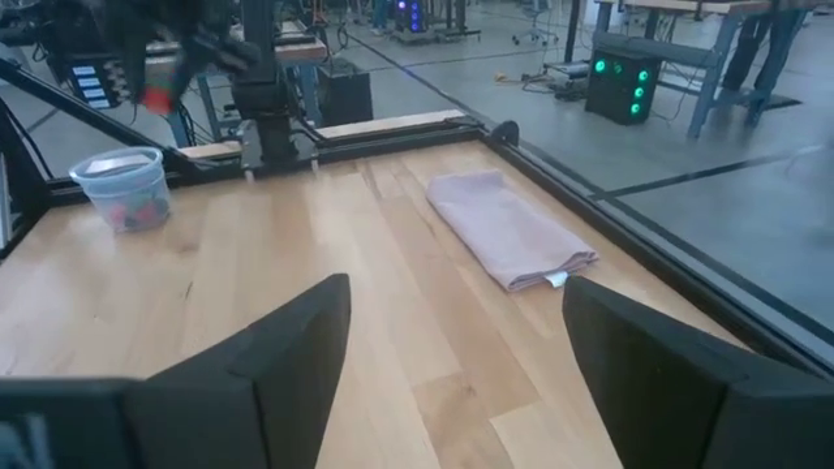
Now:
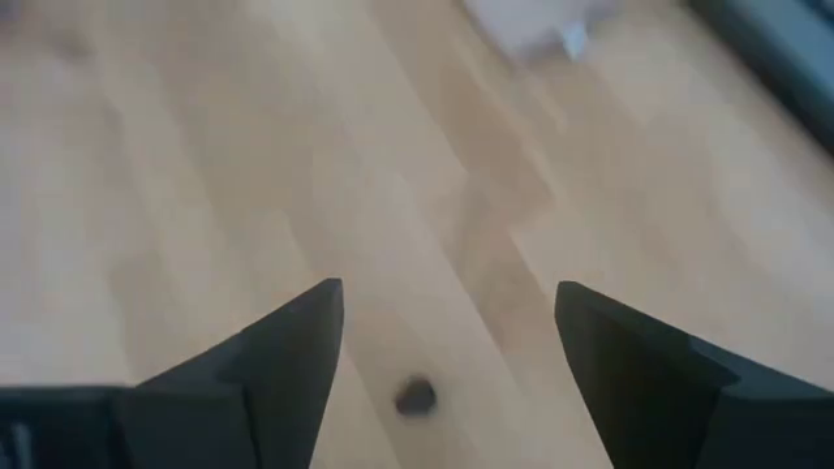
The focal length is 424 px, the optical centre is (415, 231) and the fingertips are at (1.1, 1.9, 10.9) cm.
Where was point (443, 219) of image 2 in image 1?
[431, 402]
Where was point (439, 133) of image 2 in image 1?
[439, 330]
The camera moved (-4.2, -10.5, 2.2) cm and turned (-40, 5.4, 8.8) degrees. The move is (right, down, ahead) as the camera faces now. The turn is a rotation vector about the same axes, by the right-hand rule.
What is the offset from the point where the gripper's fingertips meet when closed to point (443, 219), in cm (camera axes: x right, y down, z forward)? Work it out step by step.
Same point in image 1: (431, 402)
Lens distortion: small
Without the rotation = (431, 402) rotated by (40, -5.4, -8.8) degrees = (392, 93)
Parallax in y = 93 - 219 = -126 px
Pixels from centre = 93 - 231 = -138 px
Depth = (focal length · move down - pixels from centre · move ahead) / parallax = (424 · (-10.5) - (-138) · 2.2) / (-126) = (-4452 - (-303.6)) / (-126) = -4148.4 / (-126) = 32.9 cm
Right of the camera = (x - centre x) · depth / focal length = (443 - 415) · 32.9 / 424 = 2.2 cm
Down from the camera = (y - centre y) · depth / focal length = (219 - 231) · 32.9 / 424 = -0.9 cm
Offset = (right, down, depth) - fingertips = (2.2, -0.9, 32.9) - (1.1, 1.9, 10.9) = (1.1, -2.8, 22.0) cm
Would the fingertips close on that exact spot? no
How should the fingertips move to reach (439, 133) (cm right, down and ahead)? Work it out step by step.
Same point in image 1: (439, 330)
Lens distortion: small
Without the rotation = (439, 330) rotated by (40, -5.4, -8.8) degrees = (389, 15)
Parallax in y = 15 - 133 = -118 px
Pixels from centre = 15 - 231 = -216 px
Depth = (focal length · move down - pixels from centre · move ahead) / parallax = (424 · (-10.5) - (-216) · 2.2) / (-118) = (-4452 - (-475.2)) / (-118) = -3976.8 / (-118) = 33.7 cm
Right of the camera = (x - centre x) · depth / focal length = (439 - 415) · 33.7 / 424 = 1.9 cm
Down from the camera = (y - centre y) · depth / focal length = (133 - 231) · 33.7 / 424 = -7.8 cm
Offset = (right, down, depth) - fingertips = (1.9, -7.8, 33.7) - (1.1, 1.9, 10.9) = (0.8, -9.7, 22.8) cm
Would the fingertips close on that exact spot? no
